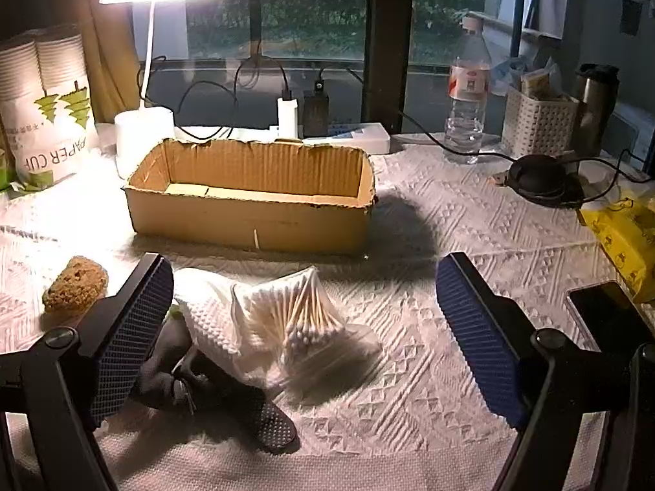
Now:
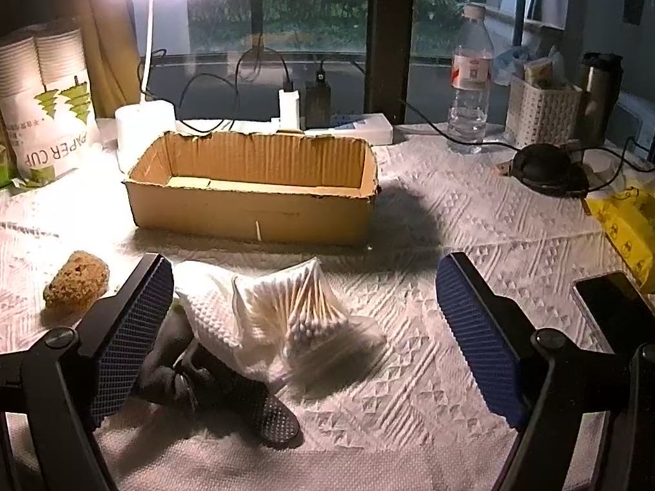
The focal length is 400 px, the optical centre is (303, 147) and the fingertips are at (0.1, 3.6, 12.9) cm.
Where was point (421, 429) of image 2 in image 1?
[416, 436]
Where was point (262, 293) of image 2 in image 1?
[260, 300]
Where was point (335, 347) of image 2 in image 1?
[332, 354]
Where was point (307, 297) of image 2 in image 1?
[304, 305]
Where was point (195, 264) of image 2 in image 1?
[194, 271]
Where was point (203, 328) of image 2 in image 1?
[202, 335]
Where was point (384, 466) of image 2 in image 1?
[379, 471]
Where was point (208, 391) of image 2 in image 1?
[206, 395]
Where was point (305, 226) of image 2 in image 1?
[302, 234]
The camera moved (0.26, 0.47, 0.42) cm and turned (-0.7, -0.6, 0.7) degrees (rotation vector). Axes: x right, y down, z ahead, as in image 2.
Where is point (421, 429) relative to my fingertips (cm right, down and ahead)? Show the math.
Match in image 1: (416, 436)
Lens distortion: too large to triangulate
Depth ~ 21.2 cm
Right of the camera ~ 8.0 cm
Down from the camera ~ 19.1 cm
Offset = (right, down, depth) - fingertips = (8.0, 19.1, 21.2) - (0.1, 3.6, 12.9) = (7.9, 15.5, 8.3) cm
Would closing now pinch that exact spot? no
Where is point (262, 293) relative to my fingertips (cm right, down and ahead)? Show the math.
Match in image 1: (260, 300)
Lens distortion: small
With the camera's turn undone = (260, 300) rotated by (0.7, 0.6, -0.7) degrees = (266, 295)
Shift in x = 266 - 262 = 4 px, too small to triangulate
Depth ~ 29.3 cm
Right of the camera ~ -3.2 cm
Down from the camera ~ 11.2 cm
Offset = (right, down, depth) - fingertips = (-3.2, 11.2, 29.3) - (0.1, 3.6, 12.9) = (-3.3, 7.6, 16.4) cm
Would closing now pinch that exact spot? no
